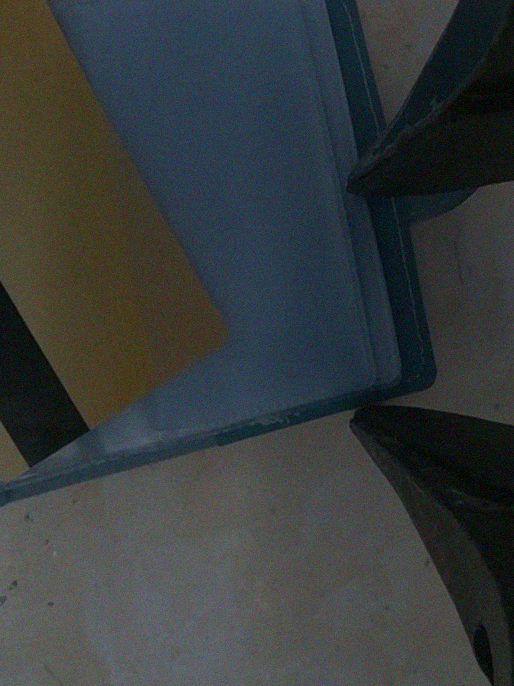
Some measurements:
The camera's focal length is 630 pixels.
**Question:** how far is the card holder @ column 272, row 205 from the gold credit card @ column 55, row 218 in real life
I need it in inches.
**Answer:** 1.8

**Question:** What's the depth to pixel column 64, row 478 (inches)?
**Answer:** 5.1

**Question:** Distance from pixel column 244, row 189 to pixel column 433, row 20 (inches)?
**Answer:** 3.1

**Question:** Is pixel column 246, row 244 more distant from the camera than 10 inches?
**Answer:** No.

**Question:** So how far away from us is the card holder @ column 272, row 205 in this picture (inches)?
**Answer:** 5.4

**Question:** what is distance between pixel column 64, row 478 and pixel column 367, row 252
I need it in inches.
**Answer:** 3.2

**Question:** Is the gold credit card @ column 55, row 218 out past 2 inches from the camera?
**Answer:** Yes.

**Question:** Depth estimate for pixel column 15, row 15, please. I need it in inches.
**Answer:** 4.6

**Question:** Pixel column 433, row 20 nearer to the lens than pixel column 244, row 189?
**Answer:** No.

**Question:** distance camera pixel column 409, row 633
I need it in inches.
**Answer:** 6.1

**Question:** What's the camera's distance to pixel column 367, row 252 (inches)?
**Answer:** 5.7

